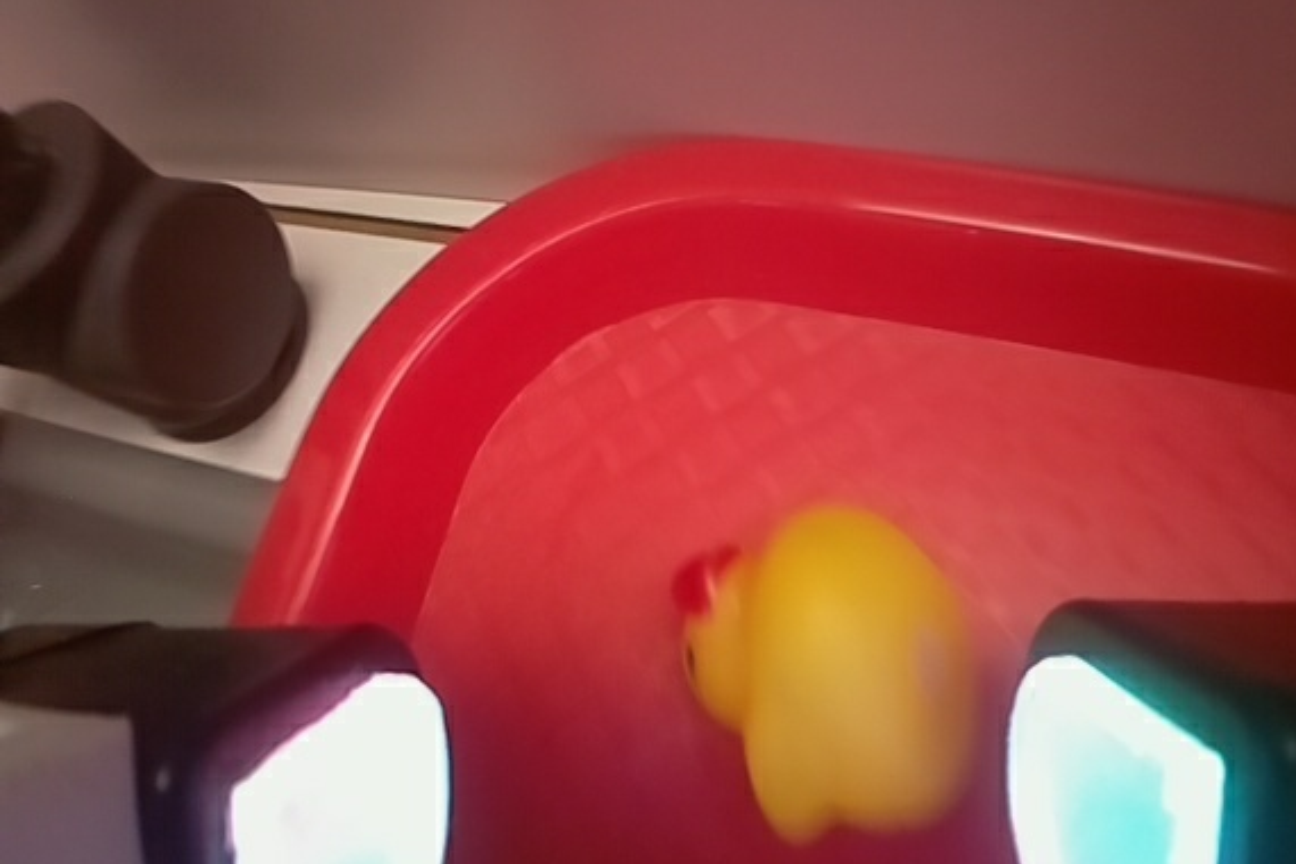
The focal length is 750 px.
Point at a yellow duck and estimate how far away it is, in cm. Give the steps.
Pixel: (829, 647)
Endpoints: (776, 533), (906, 825)
Size in the image = sqrt((906 - 776)^2 + (825 - 533)^2) = 320 px
True size ≈ 3.1 cm
Distance = focal length * true size / size in the image = 750 * 3.1 / 320 = 7.3 cm
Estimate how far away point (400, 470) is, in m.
0.10
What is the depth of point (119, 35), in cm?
12.0
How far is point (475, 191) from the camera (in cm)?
13.5
